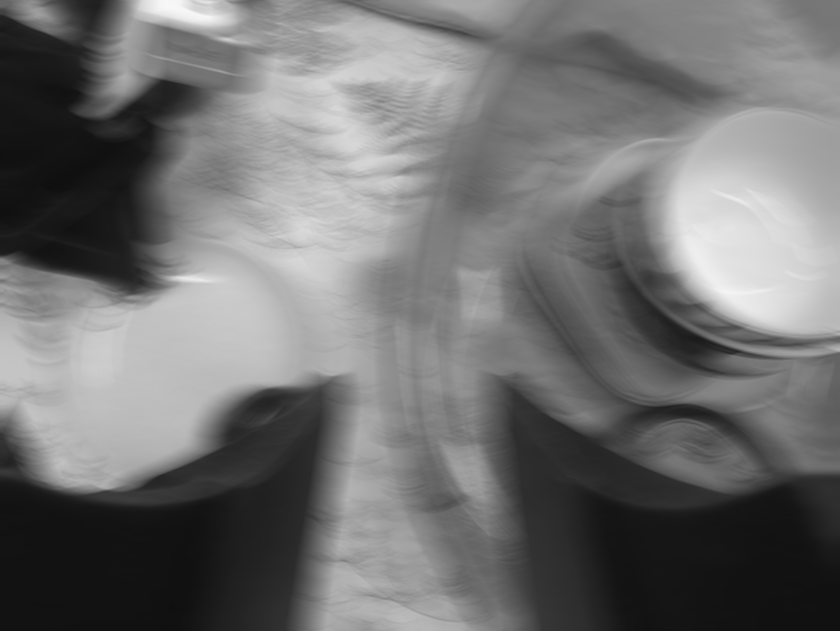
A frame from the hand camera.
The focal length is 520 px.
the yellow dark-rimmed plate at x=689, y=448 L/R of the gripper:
Right.
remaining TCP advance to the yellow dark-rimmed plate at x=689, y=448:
3 inches.
